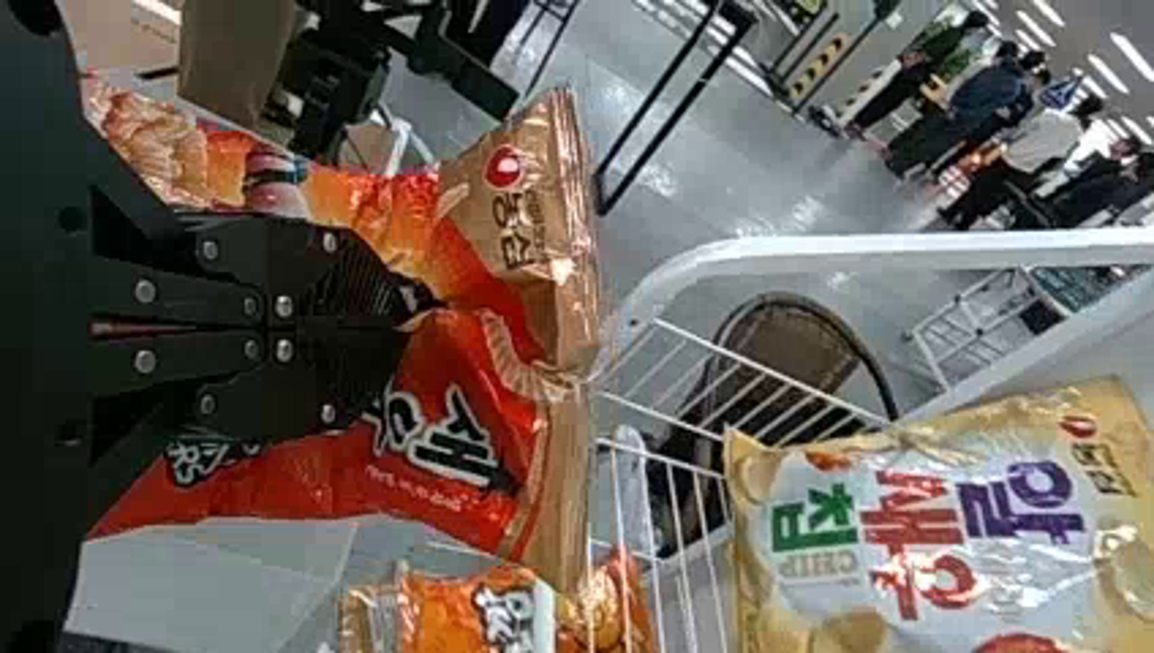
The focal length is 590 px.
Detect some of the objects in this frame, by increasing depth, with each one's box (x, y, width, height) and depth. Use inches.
- yellow chip bag: [724, 381, 430, 272], 11.9 in
- orange snack bag: [340, 550, 316, 103], 18.4 in

